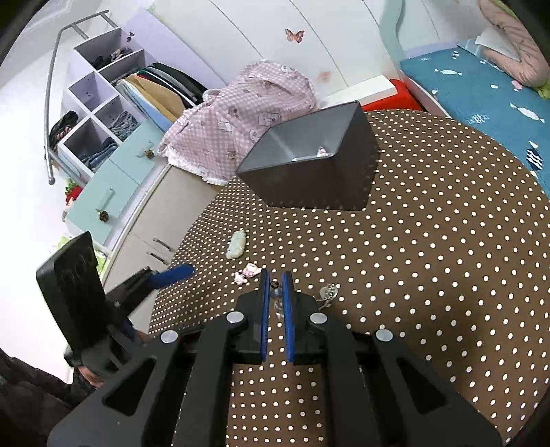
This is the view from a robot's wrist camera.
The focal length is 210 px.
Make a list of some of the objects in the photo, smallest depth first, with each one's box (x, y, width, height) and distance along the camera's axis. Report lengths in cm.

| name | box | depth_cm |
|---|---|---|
| dark gray storage box | [236, 102, 144, 108] | 15.4 |
| red cushion | [362, 79, 62, 32] | 83.5 |
| pink checkered cloth | [158, 61, 159, 124] | 85.2 |
| folded clothes | [109, 111, 30, 30] | 90.9 |

